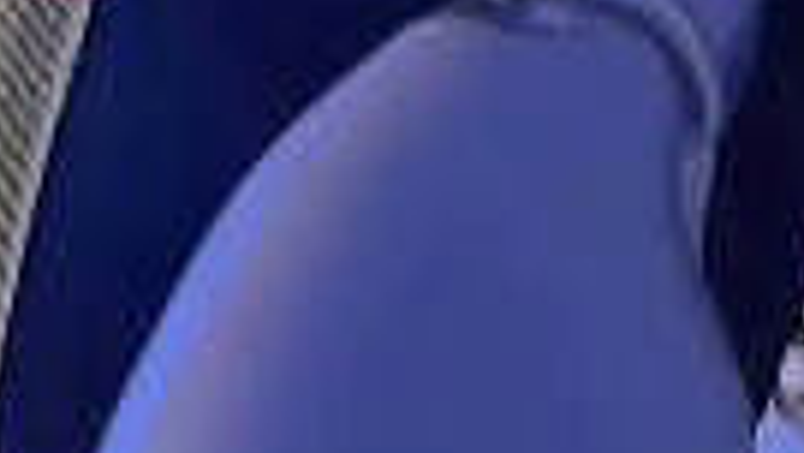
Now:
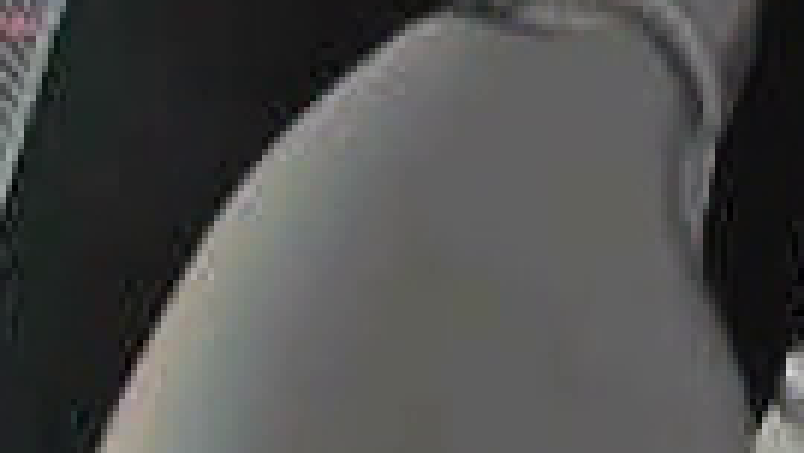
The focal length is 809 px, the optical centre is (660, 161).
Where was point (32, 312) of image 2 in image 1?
[73, 261]
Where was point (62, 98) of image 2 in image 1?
[104, 49]
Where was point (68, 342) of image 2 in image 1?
[109, 290]
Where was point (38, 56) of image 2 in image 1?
[80, 9]
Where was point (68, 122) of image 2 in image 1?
[110, 73]
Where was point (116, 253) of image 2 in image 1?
[158, 202]
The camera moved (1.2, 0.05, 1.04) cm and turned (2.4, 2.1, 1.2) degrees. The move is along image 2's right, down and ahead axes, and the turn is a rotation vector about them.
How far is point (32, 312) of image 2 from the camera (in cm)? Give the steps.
Same point in image 1: (73, 261)
Lens distortion: too large to triangulate
Depth by eye: about 89.5 cm
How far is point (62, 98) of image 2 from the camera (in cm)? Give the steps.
Same point in image 1: (104, 49)
Lens distortion: too large to triangulate
Depth by eye: about 99.0 cm
